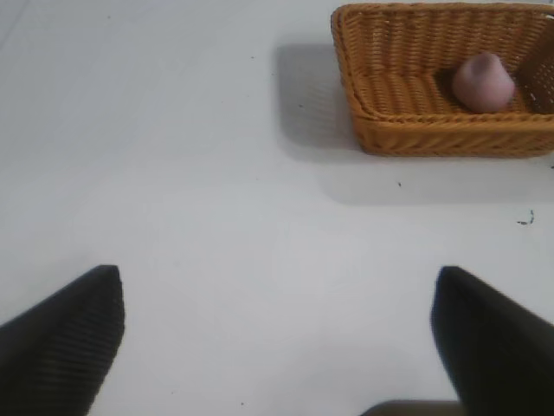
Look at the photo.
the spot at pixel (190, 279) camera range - 0.360 m
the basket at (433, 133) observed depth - 0.397 m
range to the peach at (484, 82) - 0.460 m
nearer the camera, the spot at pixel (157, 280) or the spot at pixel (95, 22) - The spot at pixel (157, 280)
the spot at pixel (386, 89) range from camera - 0.501 m
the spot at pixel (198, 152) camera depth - 0.441 m
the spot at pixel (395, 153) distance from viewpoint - 0.444 m
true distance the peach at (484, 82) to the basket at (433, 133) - 0.114 m
